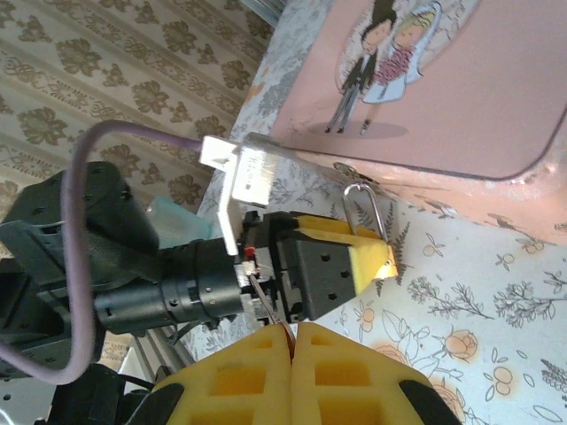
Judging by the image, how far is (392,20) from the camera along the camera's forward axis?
0.772 ft

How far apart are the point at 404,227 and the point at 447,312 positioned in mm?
74

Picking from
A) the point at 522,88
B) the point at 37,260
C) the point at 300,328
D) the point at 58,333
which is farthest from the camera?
the point at 58,333

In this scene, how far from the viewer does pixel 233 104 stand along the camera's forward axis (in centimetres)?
78.0

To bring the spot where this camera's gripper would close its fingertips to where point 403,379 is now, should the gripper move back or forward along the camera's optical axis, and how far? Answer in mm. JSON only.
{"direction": "back", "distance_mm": 29}

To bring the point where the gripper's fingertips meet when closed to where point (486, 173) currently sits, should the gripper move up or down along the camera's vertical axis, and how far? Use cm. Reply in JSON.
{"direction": "up", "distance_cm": 5.1}

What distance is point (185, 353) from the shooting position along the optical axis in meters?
0.48

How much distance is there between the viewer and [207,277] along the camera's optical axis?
0.753ft

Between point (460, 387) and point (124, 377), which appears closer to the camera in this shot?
point (460, 387)

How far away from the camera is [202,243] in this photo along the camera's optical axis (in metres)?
0.25

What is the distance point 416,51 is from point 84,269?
0.700 ft

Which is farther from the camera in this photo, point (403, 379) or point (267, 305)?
point (267, 305)

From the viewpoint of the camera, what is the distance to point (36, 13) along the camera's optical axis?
22.92 inches

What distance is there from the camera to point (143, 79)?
26.66 inches

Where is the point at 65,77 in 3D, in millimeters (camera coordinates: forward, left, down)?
(609, 394, -240)

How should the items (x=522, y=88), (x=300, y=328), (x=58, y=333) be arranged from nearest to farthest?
(x=300, y=328) < (x=522, y=88) < (x=58, y=333)

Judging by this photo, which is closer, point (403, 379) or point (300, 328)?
point (403, 379)

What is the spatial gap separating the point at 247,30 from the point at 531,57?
753 millimetres

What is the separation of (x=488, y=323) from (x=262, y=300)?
0.428 feet

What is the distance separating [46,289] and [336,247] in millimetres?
180

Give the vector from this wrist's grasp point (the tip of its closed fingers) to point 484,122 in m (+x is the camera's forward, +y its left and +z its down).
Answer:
(0.056, -0.085, -0.075)

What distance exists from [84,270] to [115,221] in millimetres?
42

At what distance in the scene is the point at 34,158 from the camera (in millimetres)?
595

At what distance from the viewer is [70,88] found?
0.61 meters

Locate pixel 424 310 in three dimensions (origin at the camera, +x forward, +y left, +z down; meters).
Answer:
(0.230, -0.093, 0.066)

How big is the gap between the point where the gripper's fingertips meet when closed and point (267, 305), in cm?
11.6

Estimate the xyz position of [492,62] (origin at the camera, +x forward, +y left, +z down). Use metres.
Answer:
(0.158, -0.095, -0.069)
